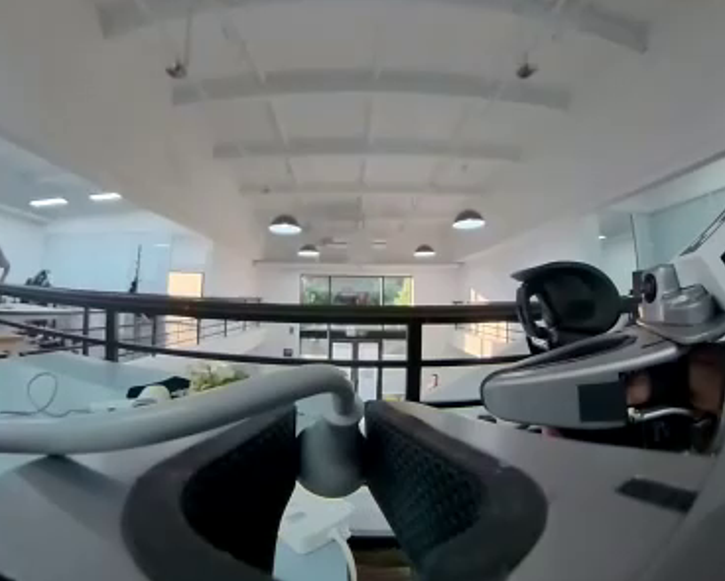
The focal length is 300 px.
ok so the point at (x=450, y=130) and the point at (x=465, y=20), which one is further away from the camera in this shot point at (x=450, y=130)
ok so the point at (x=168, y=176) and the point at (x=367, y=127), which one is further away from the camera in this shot point at (x=367, y=127)
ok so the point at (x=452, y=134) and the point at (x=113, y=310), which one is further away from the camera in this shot point at (x=452, y=134)
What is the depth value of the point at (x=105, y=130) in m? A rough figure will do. 2.1
